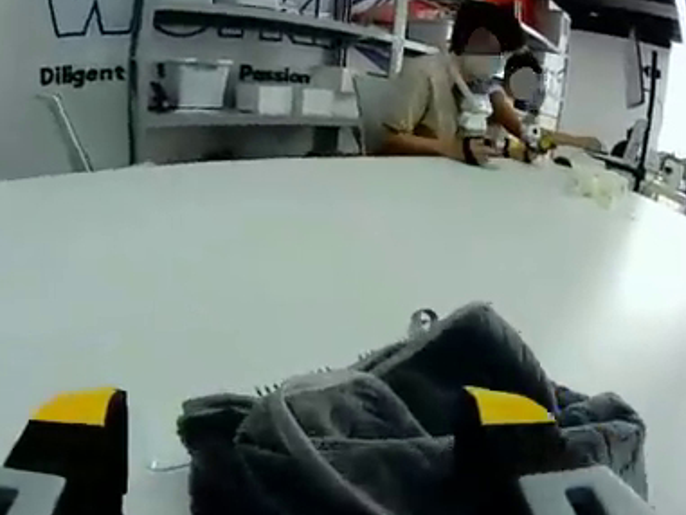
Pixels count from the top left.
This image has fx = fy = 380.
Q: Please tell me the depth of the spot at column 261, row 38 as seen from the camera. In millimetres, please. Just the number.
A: 1911
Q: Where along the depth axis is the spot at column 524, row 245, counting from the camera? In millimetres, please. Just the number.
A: 500
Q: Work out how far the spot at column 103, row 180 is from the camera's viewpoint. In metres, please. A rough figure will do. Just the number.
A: 0.53
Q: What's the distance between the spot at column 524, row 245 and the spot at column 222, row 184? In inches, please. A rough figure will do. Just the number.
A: 18
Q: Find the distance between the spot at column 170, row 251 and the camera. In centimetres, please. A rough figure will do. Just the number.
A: 36
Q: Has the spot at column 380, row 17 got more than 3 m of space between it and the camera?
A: nope
